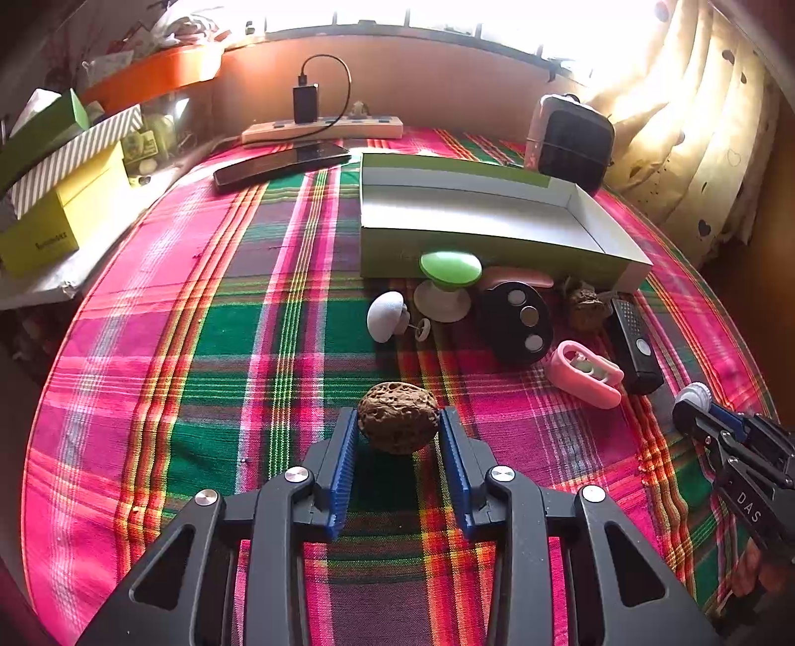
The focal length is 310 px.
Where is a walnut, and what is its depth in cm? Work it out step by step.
Position in the image: (398, 416)
Edges: (358, 416), (438, 419)
Size in pixels = sqrt((438 - 358)**2 + (419 - 416)**2) = 80 px
Real size ~ 2.9 cm
Distance from the camera = focal length * real size / size in pixels = 310 * 2.9 / 80 = 11.2 cm
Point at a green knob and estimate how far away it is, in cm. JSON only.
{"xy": [453, 270], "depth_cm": 15.2}
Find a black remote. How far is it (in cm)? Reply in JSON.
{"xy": [627, 333], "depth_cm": 15.2}
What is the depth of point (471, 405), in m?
0.14
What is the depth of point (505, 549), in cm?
5.1
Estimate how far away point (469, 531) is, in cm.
6.3
